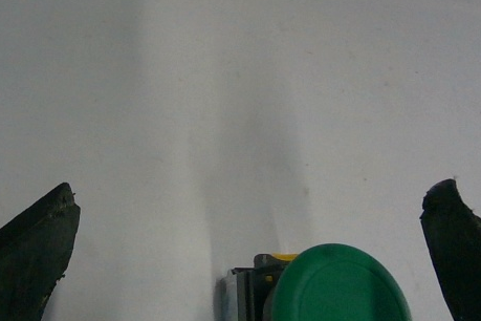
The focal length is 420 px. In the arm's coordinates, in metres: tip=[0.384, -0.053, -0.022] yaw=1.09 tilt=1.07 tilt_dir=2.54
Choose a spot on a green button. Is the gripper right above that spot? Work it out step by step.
Green button: at (336, 300)
Spot straight below the gripper: (193, 256)
Error right in the picture ≈ 0.022 m
Error up in the picture ≈ -0.021 m
Picture right, in the arm's axes = (cos(yaw), sin(yaw)) = (cos(1.09), sin(1.09)) = (0.462, 0.887)
Picture up, in the arm's axes = (-sin(yaw), cos(yaw)) = (-0.887, 0.462)
Move = error right × picture right + error up × picture up = 0.022 × (0.462, 0.887) + (-0.021) × (-0.887, 0.462) = (0.029, 0.010) m
New position = tip + move = (0.384, -0.053) + (0.029, 0.010) = (0.413, -0.043) m
Length of the move = √(0.029² + 0.010²) = 0.031 m
Lined up (within 0.02 m)? 0.031 ≥ 0.02, so no
